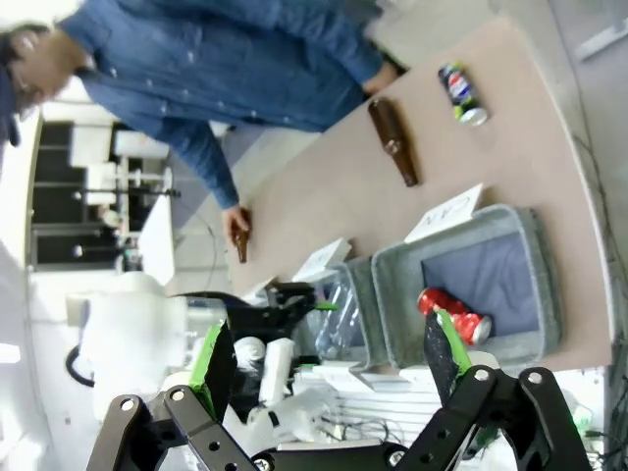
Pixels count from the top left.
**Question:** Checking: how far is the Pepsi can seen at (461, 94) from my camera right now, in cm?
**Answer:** Its depth is about 52.0 cm.

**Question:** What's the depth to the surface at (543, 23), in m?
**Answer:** Its depth is about 1.065 m.

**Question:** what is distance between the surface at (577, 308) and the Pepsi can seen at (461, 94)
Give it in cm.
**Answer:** Best guess: 38.2 cm.

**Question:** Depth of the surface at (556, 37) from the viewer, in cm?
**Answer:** Approximately 103.5 cm.

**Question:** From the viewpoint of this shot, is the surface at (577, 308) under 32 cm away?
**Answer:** No.

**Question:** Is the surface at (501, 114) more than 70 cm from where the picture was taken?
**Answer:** No.

